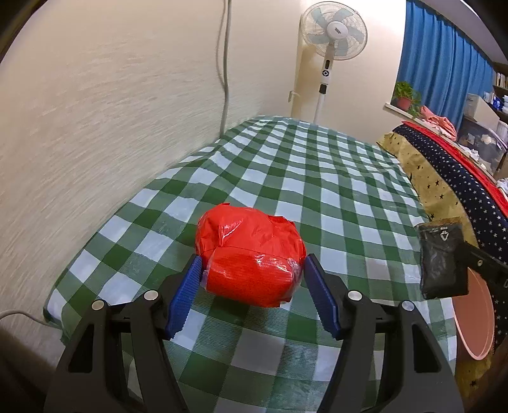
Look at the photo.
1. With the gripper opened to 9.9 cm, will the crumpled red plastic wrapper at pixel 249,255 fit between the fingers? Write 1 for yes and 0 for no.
1
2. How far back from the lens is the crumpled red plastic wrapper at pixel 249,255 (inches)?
4.2 in
